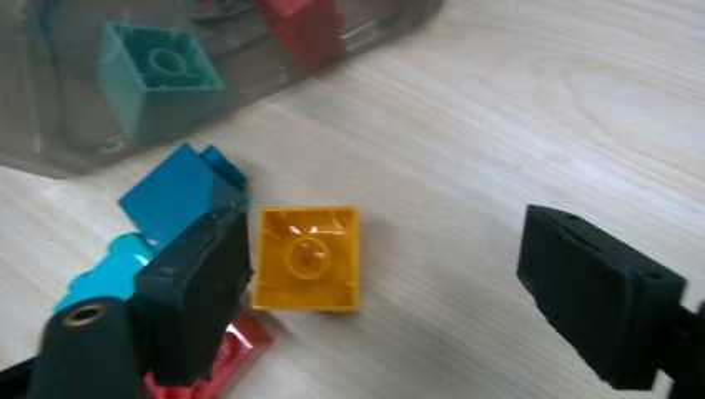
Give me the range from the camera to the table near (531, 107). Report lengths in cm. The camera is 14.2 cm from the table near (531, 107).
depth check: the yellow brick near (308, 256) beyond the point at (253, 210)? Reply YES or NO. NO
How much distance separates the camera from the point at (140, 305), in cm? Approximately 6.1 cm.
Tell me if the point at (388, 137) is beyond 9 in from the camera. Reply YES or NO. NO
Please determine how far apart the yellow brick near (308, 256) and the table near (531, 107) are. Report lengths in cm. The distance is about 10.4 cm.
